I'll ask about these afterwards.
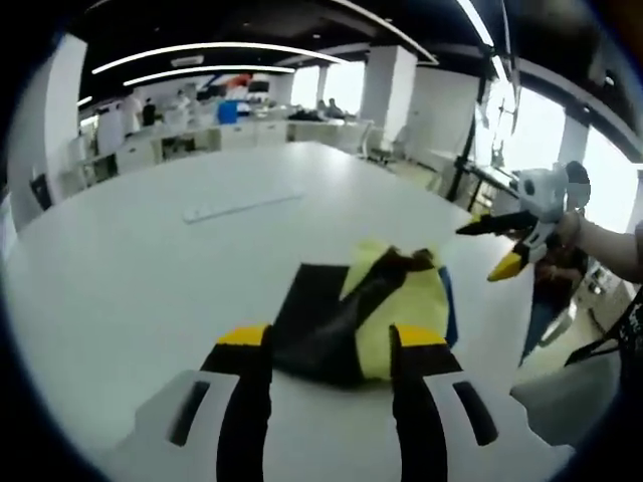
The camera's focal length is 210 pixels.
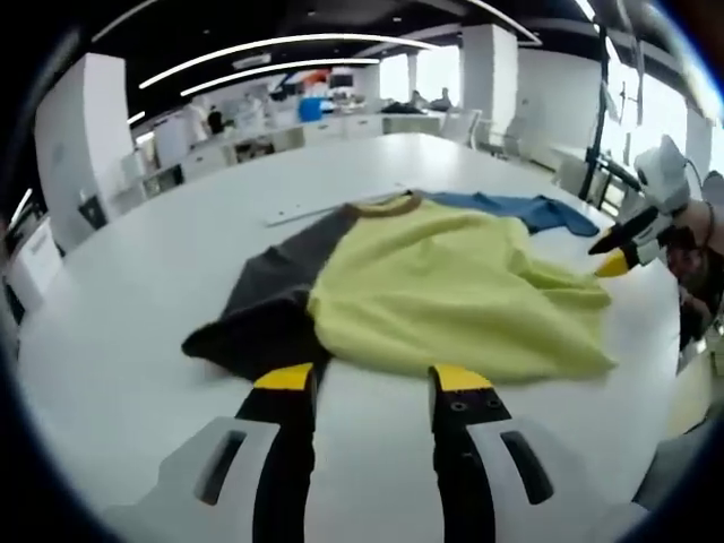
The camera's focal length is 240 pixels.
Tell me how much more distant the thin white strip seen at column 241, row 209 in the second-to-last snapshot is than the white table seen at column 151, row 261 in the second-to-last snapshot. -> 16.8 cm.
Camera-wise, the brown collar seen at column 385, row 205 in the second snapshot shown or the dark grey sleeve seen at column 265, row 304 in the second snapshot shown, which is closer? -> The dark grey sleeve.
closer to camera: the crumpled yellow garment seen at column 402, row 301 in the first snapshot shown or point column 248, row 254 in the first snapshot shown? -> The crumpled yellow garment seen at column 402, row 301 in the first snapshot shown.
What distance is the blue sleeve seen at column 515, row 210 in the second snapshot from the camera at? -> 36.7 cm.
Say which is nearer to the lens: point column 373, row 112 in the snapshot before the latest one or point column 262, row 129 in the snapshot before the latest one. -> Point column 262, row 129 in the snapshot before the latest one.
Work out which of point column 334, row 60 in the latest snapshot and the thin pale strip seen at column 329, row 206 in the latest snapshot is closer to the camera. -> The thin pale strip seen at column 329, row 206 in the latest snapshot.
